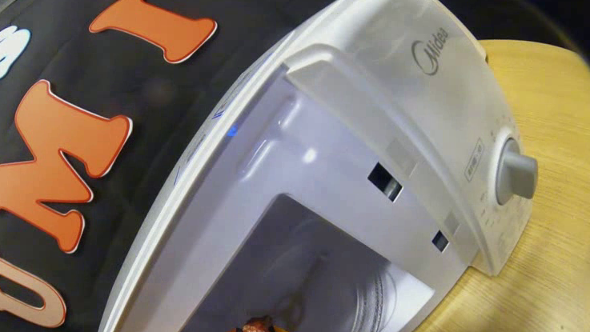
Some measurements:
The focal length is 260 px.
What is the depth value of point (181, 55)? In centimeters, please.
~46.3 cm
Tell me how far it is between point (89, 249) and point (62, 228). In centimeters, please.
~8.6 cm
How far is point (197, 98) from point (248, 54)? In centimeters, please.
~16.5 cm
